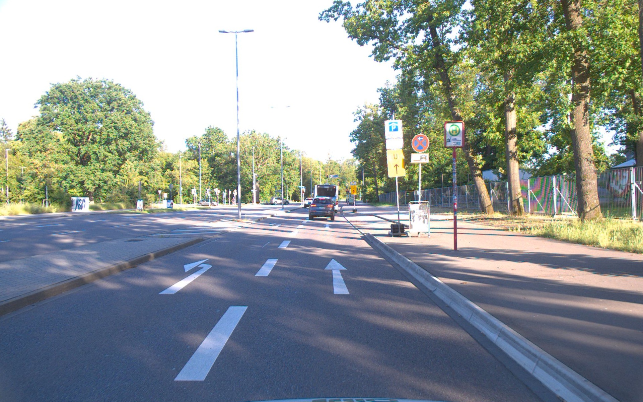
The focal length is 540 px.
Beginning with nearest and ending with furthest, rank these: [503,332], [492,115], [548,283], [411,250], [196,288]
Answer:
[503,332] → [548,283] → [196,288] → [411,250] → [492,115]

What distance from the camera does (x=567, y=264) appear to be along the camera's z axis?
32.3ft

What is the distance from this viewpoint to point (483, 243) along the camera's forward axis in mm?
14854

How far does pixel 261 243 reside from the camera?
1727 cm

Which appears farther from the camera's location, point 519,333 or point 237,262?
point 237,262

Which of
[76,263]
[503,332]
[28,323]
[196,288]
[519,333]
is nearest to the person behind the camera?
[519,333]

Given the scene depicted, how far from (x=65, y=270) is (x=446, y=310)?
6752 millimetres

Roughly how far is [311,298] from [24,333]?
3.69 metres

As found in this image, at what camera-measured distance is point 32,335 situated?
5.78 metres

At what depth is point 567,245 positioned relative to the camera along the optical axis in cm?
1356

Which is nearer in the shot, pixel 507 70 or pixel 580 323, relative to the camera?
pixel 580 323

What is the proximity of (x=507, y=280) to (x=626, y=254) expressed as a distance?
4.30 metres

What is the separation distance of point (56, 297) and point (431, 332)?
5458 mm

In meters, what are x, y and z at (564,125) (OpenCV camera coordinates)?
(7.92, -2.31, 18.04)

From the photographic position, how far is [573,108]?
1774 cm

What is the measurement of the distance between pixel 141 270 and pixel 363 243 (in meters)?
8.47

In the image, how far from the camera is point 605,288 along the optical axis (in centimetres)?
761

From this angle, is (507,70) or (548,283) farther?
(507,70)

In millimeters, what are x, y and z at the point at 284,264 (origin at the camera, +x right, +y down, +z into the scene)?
(-935, 1408, 12054)

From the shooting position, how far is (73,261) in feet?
36.2

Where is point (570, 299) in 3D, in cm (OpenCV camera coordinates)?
(309, 123, 686)

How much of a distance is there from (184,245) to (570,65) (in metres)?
13.2

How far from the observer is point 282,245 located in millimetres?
16782
